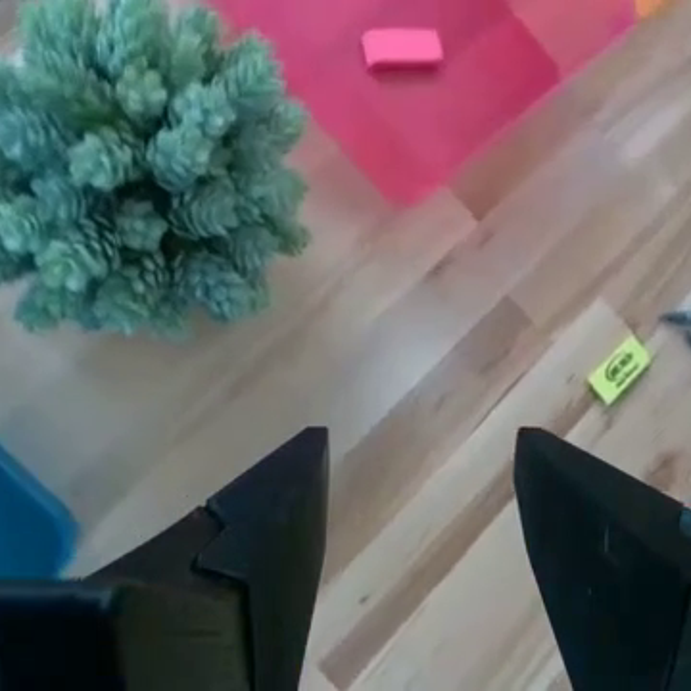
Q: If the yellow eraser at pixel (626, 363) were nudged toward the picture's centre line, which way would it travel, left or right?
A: Left.
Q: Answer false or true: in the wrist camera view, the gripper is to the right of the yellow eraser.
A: False.
